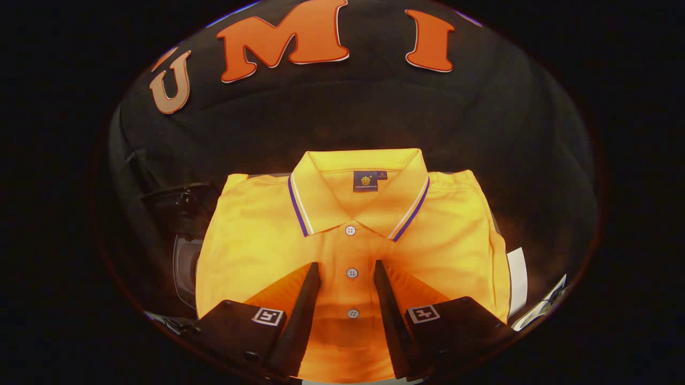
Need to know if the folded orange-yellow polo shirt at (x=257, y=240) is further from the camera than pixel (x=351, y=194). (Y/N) N.
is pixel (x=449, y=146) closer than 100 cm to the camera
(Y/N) Y.
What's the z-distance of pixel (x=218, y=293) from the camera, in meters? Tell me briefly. The distance from the camera to pixel (x=218, y=293) is 0.120 m.
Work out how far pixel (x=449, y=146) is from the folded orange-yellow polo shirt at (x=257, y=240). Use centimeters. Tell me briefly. As the crow flies, pixel (x=449, y=146) to the folded orange-yellow polo shirt at (x=257, y=240) is 67.4 cm.
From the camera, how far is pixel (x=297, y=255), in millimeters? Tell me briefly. Pixel (x=297, y=255) has a depth from the camera of 161 mm.
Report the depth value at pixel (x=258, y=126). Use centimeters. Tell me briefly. Relative to the camera, pixel (x=258, y=126) sits at a depth of 43.8 cm.
